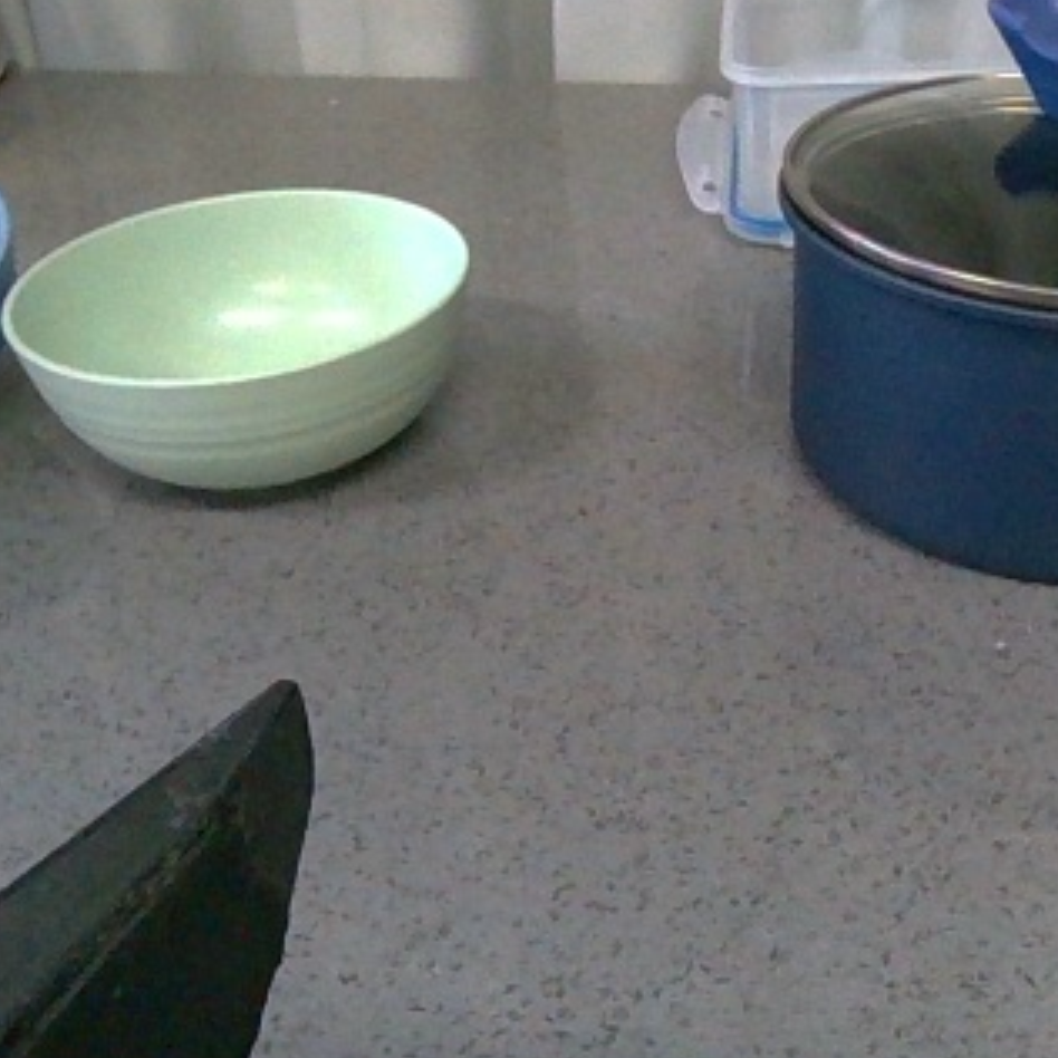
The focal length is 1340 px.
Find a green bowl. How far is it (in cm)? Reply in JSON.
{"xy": [242, 339], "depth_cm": 46.1}
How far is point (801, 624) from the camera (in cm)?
35.0
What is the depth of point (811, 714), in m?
0.32
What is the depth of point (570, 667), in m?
0.34
